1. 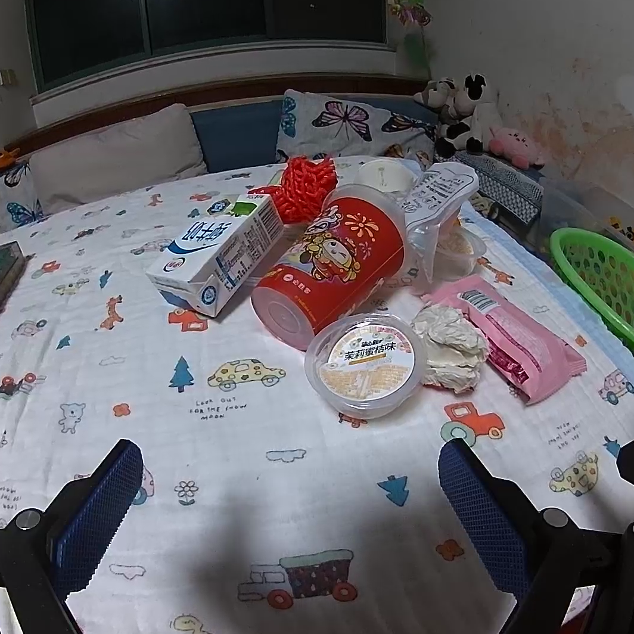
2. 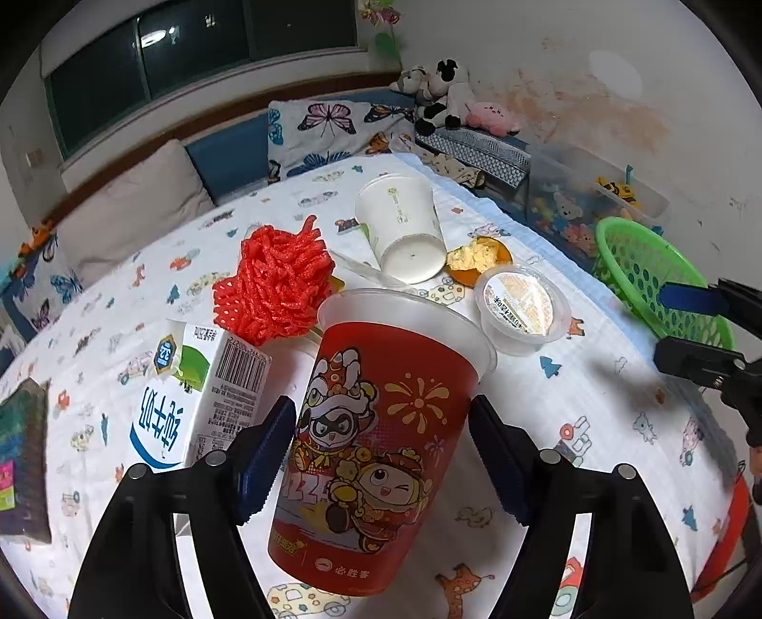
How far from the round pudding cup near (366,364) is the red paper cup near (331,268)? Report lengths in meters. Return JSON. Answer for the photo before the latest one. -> {"estimate_m": 0.068}
